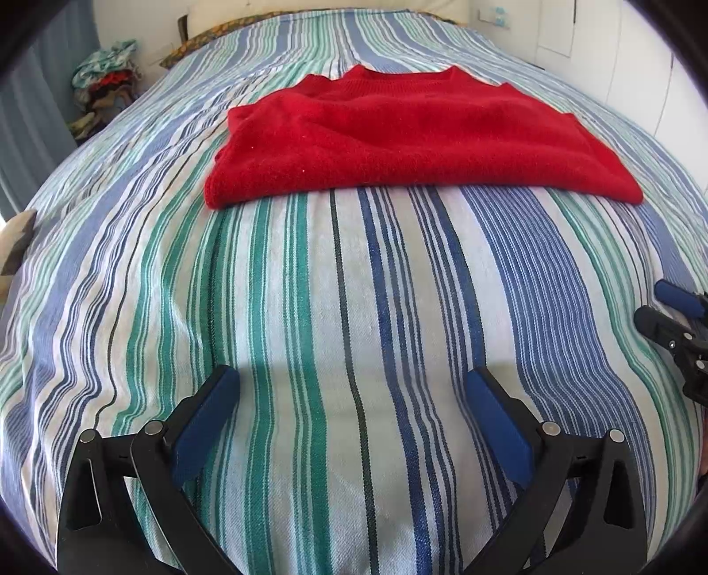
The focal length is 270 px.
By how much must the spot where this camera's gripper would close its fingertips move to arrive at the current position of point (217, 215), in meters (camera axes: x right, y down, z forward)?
(-0.073, -0.077, 0.001)

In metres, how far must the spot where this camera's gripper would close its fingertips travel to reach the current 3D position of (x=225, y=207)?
0.11

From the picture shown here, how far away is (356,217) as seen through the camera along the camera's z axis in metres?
0.12

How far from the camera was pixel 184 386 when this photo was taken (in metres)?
0.09

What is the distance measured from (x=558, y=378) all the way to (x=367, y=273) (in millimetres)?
90

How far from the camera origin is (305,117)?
15.0cm

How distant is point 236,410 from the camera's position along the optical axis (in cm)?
8.7

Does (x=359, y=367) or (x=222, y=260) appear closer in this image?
(x=359, y=367)

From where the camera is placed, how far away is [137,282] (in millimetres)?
111

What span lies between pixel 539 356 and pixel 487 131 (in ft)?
0.50

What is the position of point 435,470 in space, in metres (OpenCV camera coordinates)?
(0.027, 0.057, 0.069)

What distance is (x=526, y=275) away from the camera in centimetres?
10.3

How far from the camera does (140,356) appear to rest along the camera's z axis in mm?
91

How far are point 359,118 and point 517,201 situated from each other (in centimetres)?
10.8

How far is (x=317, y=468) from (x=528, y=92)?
1.753 feet

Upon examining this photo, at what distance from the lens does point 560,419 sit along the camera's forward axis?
7.0 centimetres

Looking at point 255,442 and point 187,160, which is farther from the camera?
point 187,160

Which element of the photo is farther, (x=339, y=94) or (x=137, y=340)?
(x=339, y=94)

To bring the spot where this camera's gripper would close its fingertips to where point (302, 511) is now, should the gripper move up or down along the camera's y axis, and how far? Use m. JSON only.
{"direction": "down", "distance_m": 0.035}

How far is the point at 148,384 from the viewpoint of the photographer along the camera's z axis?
0.279 feet

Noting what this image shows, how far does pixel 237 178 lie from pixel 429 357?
127 mm

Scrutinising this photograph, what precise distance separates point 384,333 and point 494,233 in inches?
2.94

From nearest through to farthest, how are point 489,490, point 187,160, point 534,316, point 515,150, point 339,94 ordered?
point 489,490
point 534,316
point 515,150
point 187,160
point 339,94

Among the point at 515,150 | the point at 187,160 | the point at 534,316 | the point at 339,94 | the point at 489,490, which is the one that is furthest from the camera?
the point at 339,94

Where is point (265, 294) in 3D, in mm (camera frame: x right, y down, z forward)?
(-33, 1, 102)

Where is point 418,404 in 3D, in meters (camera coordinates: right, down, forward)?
(0.023, 0.037, 0.083)

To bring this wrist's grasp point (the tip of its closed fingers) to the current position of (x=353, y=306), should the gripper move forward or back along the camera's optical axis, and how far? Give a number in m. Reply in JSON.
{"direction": "back", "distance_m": 0.032}
